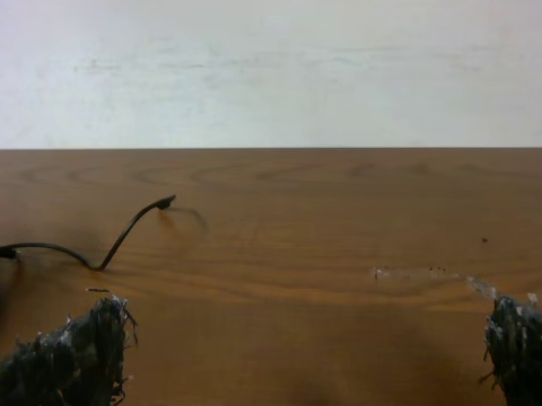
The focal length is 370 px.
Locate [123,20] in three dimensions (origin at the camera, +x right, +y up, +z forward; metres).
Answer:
(-0.215, 0.268, 0.551)

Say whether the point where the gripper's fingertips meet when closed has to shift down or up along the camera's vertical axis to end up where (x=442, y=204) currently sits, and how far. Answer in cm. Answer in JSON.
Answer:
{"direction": "up", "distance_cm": 3.2}

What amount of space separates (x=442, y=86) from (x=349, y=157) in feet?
0.539

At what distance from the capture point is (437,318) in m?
0.285

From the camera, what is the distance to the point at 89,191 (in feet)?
1.755

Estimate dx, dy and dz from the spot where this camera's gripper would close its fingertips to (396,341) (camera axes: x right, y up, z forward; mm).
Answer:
(89, -71, 177)

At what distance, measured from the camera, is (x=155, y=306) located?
0.332 meters

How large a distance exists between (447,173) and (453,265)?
19.3cm

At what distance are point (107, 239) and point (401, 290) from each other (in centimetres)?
32.2

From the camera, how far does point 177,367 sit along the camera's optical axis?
276mm

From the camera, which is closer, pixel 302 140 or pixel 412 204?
pixel 412 204

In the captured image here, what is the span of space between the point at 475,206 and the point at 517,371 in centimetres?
38.6

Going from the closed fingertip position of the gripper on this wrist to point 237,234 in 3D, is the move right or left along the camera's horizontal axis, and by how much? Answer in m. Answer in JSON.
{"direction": "left", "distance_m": 0.043}

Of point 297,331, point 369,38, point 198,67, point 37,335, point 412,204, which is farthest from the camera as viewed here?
point 198,67

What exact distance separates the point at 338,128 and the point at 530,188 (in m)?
0.273

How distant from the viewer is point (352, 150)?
1.868 ft

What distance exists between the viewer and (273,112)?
1.875 ft

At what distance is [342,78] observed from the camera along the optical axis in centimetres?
52.5

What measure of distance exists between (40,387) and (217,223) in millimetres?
363

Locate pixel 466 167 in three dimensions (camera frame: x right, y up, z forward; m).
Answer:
(0.275, 0.050, 0.493)

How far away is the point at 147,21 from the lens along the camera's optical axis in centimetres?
54.5

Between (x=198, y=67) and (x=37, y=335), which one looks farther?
(x=198, y=67)

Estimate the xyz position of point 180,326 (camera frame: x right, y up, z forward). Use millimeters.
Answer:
(-74, -103, 310)

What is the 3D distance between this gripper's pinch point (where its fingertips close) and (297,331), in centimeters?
20.8

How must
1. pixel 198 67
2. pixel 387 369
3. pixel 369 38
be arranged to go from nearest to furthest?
pixel 387 369 < pixel 369 38 < pixel 198 67

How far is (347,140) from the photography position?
56.9 cm

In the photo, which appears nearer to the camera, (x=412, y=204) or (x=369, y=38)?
(x=412, y=204)
